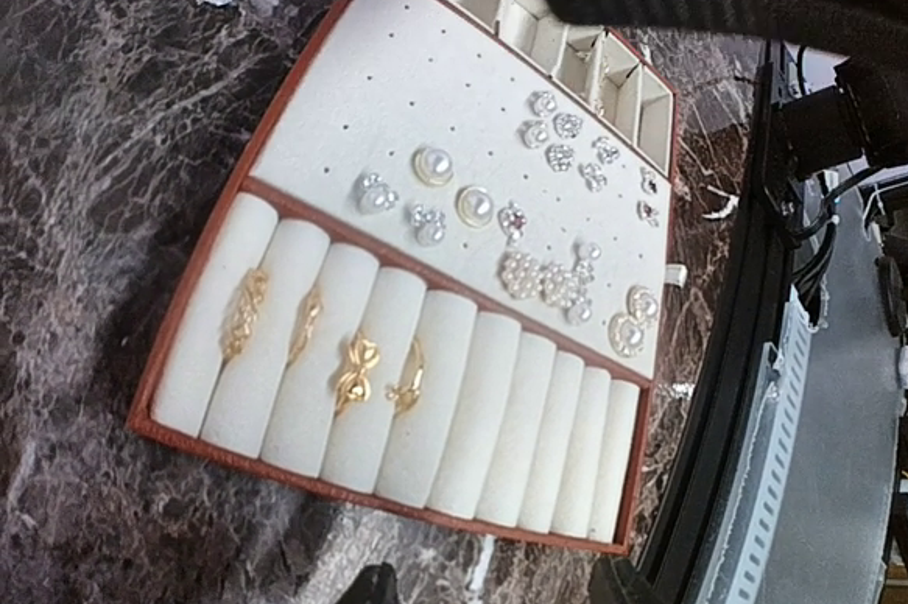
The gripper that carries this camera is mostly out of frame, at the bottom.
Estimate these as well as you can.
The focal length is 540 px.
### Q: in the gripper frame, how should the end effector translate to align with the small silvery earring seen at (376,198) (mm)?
29 millimeters left and 59 millimeters up

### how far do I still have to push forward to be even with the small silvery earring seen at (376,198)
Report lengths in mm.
about 63 millimeters

